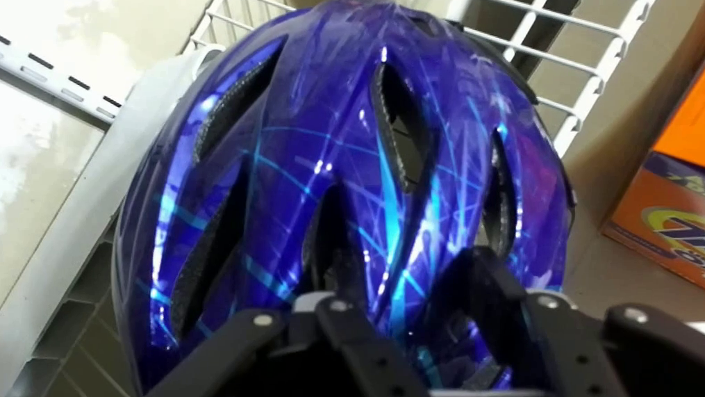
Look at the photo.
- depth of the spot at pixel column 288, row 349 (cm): 11
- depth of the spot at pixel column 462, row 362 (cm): 16
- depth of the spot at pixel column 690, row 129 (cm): 30
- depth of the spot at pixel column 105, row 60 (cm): 40
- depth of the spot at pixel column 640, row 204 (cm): 40
